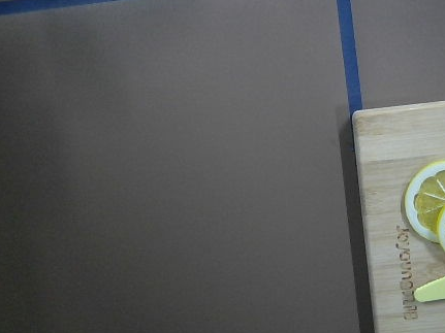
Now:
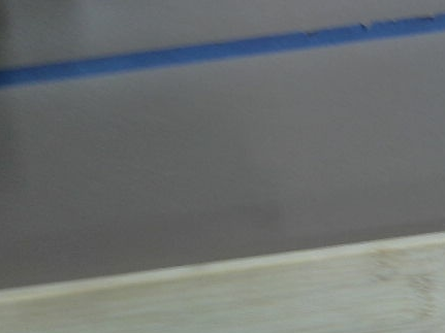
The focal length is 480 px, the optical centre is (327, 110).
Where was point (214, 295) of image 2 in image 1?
out of view
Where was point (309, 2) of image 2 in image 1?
out of view
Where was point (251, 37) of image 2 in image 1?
out of view
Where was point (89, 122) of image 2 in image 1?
out of view
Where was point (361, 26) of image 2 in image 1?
out of view
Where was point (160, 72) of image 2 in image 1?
out of view
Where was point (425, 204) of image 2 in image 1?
out of view
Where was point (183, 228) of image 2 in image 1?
out of view
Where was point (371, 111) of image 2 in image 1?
out of view
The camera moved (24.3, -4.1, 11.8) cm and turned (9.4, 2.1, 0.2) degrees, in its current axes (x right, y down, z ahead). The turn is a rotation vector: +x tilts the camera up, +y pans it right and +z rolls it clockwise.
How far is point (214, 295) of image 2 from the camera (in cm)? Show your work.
Match in image 1: out of view, so can't triangulate
Estimated depth ~ 22.7 cm
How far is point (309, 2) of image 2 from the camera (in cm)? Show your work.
Match in image 1: out of view, so can't triangulate
Estimated depth ~ 25.9 cm
